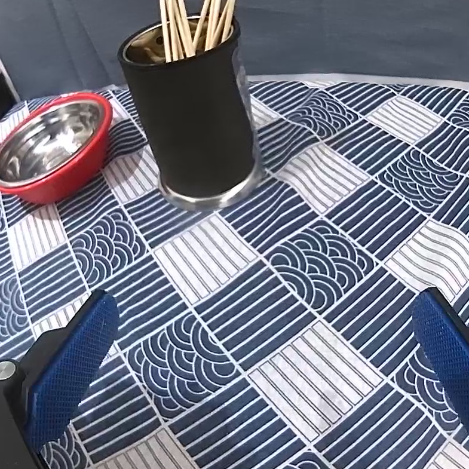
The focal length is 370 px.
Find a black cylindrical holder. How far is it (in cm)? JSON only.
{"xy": [193, 106], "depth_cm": 28.6}
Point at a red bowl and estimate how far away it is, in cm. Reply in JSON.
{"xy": [77, 171], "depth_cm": 36.2}
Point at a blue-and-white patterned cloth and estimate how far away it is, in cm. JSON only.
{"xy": [266, 410], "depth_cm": 23.2}
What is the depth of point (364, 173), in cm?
37.5
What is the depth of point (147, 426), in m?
0.227
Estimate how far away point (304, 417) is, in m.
0.225
